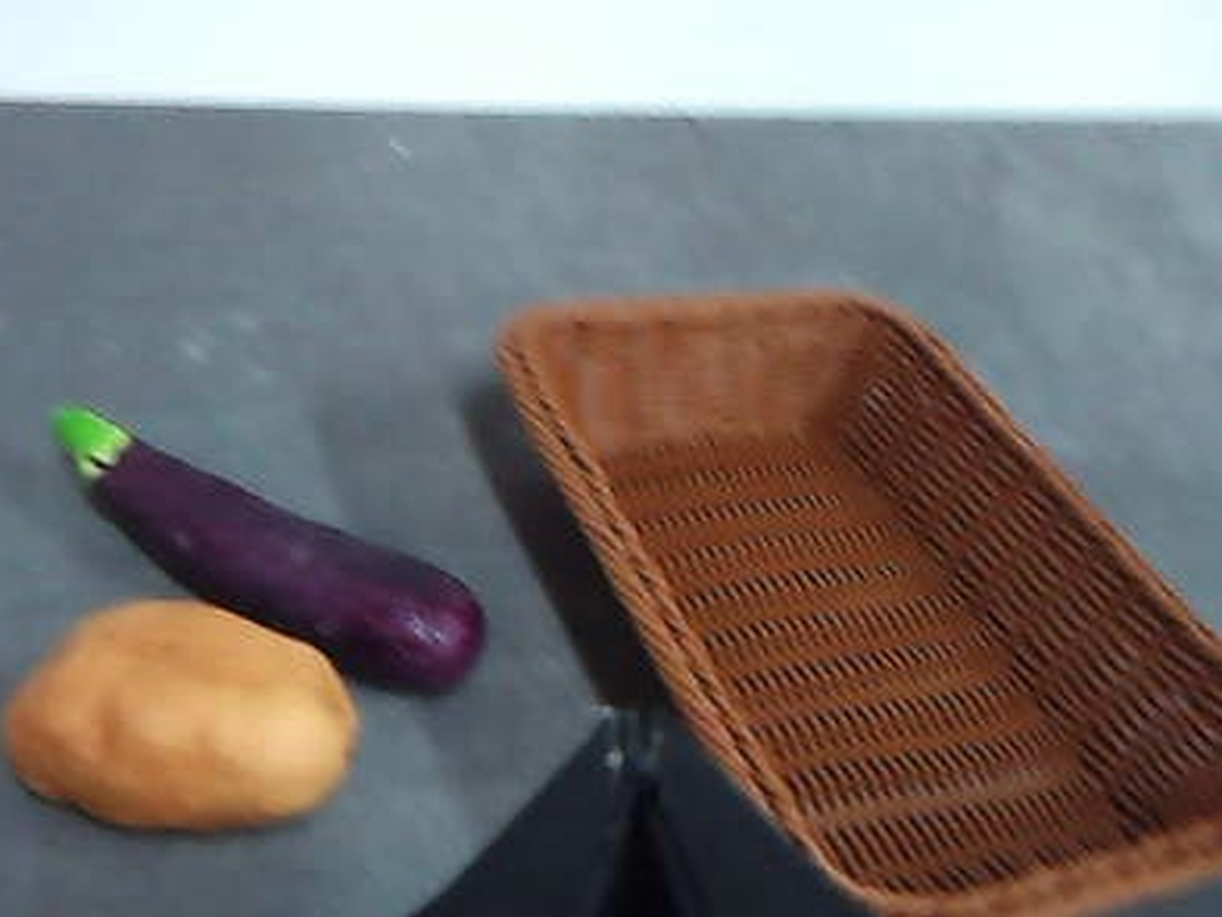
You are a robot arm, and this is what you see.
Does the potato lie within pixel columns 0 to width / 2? yes
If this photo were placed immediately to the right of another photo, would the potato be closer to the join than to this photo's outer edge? yes
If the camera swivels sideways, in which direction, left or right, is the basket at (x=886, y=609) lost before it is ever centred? left
